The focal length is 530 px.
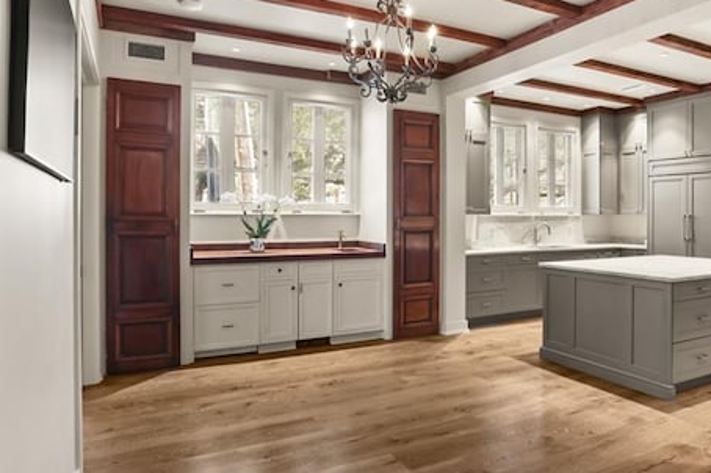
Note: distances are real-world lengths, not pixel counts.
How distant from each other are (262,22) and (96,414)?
308 centimetres

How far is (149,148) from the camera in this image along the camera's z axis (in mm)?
4320

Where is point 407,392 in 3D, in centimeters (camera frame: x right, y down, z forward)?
(38, 111, 382)

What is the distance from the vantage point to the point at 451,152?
564cm

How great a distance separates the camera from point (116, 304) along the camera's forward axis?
4263mm

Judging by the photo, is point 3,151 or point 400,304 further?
point 400,304

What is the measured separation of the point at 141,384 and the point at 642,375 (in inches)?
144

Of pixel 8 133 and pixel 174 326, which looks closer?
pixel 8 133

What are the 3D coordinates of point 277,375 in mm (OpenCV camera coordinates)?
(-604, 1093, 4281)

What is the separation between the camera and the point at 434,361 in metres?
4.64

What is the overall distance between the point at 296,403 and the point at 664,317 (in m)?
2.59

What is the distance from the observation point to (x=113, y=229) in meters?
4.23

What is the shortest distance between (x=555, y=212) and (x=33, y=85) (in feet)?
23.4

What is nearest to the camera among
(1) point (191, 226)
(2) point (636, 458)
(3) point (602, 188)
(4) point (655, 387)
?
(2) point (636, 458)

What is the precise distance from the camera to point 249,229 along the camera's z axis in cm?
513

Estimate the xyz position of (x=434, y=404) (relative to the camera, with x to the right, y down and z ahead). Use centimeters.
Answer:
(53, 112, 356)

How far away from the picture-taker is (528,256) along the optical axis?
21.0 ft

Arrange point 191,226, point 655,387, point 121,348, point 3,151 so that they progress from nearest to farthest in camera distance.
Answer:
point 3,151
point 655,387
point 121,348
point 191,226

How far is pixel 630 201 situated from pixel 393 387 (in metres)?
5.01

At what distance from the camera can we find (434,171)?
5.59 m

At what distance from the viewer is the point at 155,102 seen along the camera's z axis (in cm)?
433

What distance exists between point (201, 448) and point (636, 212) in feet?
21.0
